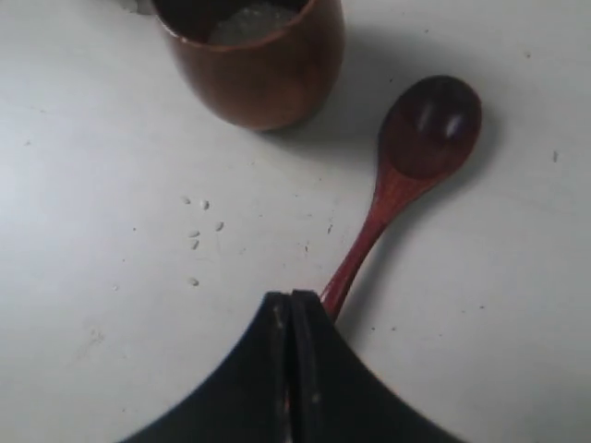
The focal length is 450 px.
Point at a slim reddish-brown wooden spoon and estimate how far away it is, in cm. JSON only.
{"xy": [429, 131], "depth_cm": 20.1}
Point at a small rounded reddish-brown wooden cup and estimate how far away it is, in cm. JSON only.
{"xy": [265, 83], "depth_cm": 16.9}
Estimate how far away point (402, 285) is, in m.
0.201
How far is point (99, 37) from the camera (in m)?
0.256
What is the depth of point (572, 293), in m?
0.191
